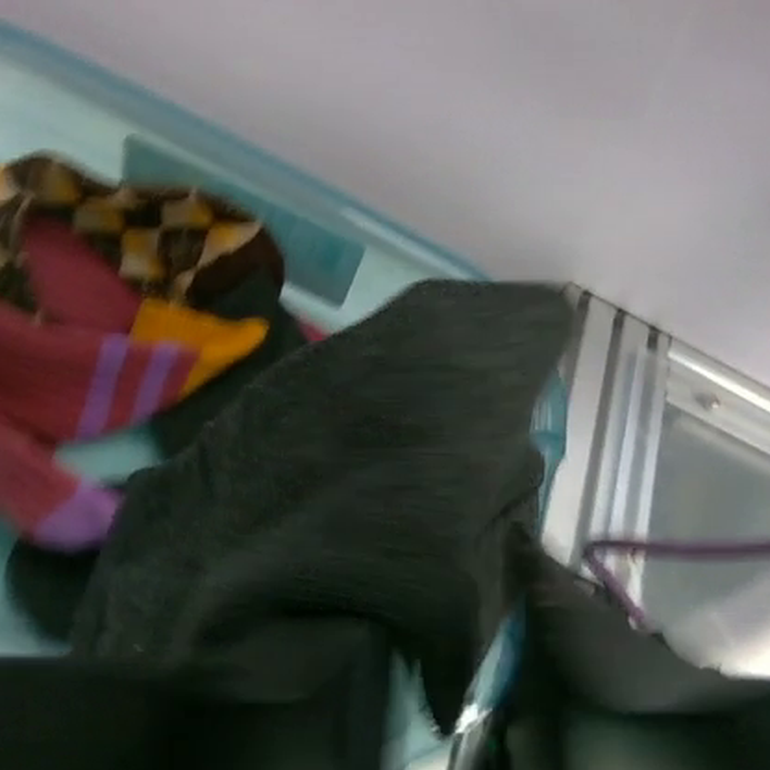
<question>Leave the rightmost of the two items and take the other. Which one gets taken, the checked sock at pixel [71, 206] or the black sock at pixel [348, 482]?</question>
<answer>The checked sock</answer>
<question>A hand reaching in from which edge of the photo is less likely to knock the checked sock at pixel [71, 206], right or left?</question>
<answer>Right</answer>
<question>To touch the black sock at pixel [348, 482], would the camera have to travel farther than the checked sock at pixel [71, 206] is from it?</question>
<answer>No</answer>
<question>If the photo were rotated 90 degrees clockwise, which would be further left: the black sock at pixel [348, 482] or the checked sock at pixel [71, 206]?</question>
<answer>The black sock</answer>
